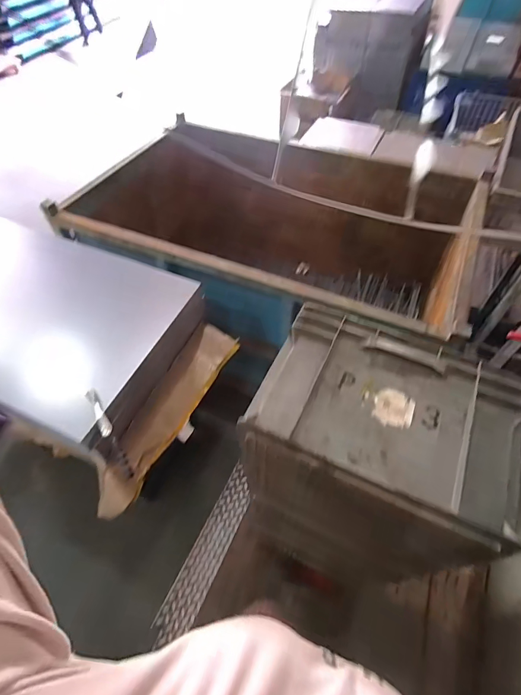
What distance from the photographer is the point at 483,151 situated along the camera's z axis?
2.17 m

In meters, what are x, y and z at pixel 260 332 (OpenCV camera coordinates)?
(0.001, -0.066, 1.556)

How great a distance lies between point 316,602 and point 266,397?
95.4 cm

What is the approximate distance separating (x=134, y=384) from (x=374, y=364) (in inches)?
28.79

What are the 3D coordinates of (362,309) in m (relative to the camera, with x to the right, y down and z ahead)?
(0.324, -0.122, 1.141)

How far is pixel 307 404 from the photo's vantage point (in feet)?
1.84

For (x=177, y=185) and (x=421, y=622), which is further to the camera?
(x=177, y=185)

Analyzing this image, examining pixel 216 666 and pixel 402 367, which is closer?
pixel 216 666

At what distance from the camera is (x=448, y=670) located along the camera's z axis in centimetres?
108.2

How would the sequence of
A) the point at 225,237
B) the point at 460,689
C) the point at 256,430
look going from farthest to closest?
the point at 225,237
the point at 460,689
the point at 256,430

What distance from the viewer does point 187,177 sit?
2.09 metres

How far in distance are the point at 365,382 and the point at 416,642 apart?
3.255 feet

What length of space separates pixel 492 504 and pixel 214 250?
214.6 cm

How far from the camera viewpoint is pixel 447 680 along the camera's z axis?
3.500 ft

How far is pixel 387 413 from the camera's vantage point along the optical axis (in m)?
0.56

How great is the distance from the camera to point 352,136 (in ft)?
7.94

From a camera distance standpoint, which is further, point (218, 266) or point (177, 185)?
point (177, 185)

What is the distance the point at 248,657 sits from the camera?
23.8 cm

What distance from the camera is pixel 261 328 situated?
5.062 ft

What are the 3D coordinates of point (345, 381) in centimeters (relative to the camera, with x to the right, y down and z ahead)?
(13.9, 5.6, 58.9)

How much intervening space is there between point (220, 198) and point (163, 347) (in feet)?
4.63

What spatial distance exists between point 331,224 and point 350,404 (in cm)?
182.8

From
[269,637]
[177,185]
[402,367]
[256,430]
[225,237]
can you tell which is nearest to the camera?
[269,637]
